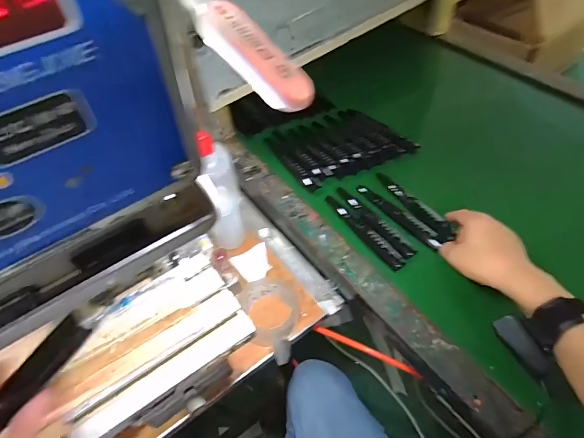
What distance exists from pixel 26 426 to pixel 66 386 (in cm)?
4.9

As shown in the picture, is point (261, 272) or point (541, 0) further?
point (541, 0)

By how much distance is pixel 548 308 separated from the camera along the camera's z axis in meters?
0.43

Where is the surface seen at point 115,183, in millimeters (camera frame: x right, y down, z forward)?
(-72, -15, 146)

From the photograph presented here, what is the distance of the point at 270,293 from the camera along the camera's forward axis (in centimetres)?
62.8

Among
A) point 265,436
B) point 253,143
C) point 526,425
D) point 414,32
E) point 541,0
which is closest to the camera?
point 526,425

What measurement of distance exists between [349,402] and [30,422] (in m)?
0.48

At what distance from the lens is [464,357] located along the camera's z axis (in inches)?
18.79

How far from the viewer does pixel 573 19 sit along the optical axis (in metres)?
1.57

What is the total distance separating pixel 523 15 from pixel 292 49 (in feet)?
4.55

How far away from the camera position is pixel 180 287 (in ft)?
1.32

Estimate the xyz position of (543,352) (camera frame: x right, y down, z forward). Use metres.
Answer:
(0.281, 0.150, 0.426)

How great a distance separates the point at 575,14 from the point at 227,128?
1.66 metres

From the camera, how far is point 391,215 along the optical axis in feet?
2.08

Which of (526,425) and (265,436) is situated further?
(265,436)

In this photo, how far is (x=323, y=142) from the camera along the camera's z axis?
2.472ft

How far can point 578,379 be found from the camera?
39.4 centimetres

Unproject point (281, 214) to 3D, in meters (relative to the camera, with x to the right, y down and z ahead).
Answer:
(-0.021, -0.009, 0.675)

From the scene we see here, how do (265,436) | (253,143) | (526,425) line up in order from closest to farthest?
(526,425)
(253,143)
(265,436)

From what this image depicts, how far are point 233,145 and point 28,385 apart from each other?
1.787 feet

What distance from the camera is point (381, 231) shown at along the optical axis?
0.61 m

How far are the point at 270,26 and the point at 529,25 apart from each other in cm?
145.0
